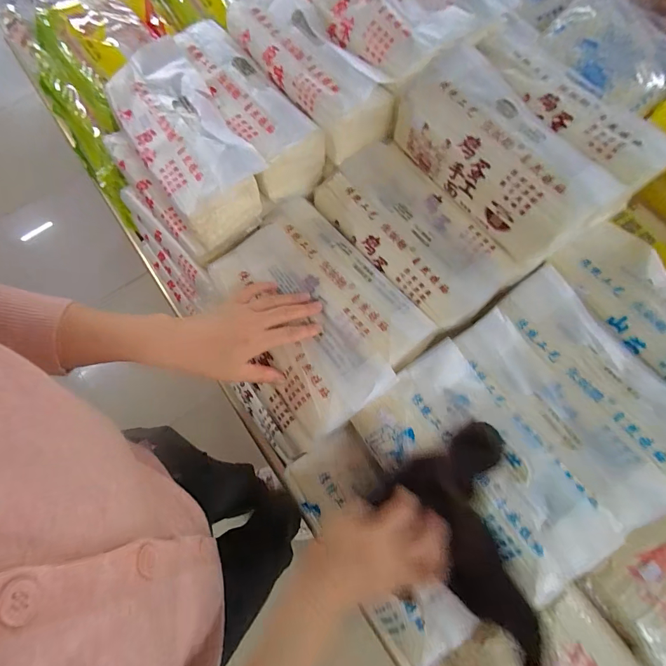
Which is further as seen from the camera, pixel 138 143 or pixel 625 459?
pixel 138 143

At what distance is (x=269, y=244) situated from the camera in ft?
1.494

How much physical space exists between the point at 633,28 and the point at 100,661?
918 millimetres

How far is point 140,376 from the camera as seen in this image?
141.1 centimetres

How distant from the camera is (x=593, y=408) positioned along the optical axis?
0.378 metres

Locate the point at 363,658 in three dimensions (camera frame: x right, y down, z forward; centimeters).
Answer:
(12.6, 135.3, 154.9)

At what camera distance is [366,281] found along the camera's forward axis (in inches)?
16.86

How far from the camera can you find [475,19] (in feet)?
1.425

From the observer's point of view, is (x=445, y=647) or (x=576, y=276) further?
(x=576, y=276)

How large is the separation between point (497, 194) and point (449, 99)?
0.122 meters

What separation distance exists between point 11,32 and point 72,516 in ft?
4.205

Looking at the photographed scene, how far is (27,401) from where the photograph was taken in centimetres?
19.1

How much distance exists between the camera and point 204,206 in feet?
1.332

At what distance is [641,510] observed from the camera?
355 millimetres

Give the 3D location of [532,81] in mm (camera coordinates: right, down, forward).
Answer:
(233, -294, 434)

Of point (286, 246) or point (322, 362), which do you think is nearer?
point (322, 362)

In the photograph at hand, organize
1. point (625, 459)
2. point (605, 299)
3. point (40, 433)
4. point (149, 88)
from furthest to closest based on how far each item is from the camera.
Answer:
point (149, 88) > point (605, 299) > point (625, 459) > point (40, 433)

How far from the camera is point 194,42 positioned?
0.483 m

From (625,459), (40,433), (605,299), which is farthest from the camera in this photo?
(605,299)

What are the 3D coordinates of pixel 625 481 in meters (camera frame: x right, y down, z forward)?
(0.285, 0.145, 0.363)

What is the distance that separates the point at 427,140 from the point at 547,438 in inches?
13.92

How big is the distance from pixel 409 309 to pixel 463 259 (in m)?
0.092

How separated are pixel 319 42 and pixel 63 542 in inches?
20.80
